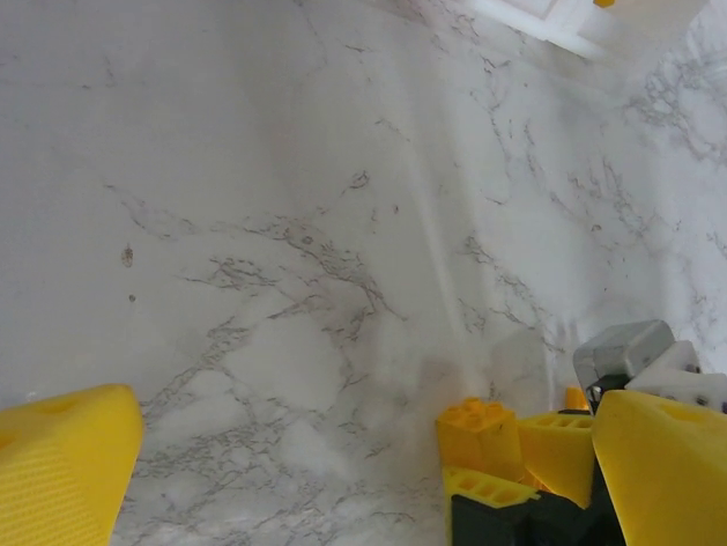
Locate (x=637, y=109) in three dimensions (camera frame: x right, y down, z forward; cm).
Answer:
(25.0, -14.9, 40.8)

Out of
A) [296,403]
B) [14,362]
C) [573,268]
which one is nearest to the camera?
[14,362]

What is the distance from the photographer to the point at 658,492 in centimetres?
7.6

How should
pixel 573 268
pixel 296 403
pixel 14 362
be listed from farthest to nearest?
1. pixel 573 268
2. pixel 296 403
3. pixel 14 362

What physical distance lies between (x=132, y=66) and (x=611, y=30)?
0.300 metres

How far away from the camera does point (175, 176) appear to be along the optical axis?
7.30 inches

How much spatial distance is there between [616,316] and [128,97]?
375mm

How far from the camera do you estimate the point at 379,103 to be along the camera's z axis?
245mm

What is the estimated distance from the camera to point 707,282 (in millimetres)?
478

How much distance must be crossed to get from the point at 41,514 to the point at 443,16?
300 mm

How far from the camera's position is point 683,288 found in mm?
445

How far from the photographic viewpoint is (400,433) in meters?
0.243

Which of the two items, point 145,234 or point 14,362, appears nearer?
point 14,362

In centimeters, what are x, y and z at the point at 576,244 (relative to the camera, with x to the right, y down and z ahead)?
(16.2, -2.2, 34.4)

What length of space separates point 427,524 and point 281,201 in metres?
0.192

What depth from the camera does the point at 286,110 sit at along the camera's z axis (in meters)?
0.214

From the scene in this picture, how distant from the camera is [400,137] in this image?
253mm

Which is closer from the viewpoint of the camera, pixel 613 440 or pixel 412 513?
pixel 613 440

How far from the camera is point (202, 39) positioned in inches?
7.63

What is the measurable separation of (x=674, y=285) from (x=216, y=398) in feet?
1.441

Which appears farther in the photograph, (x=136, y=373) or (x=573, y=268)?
(x=573, y=268)

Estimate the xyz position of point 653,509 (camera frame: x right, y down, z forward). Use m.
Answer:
(0.050, 0.041, 0.077)
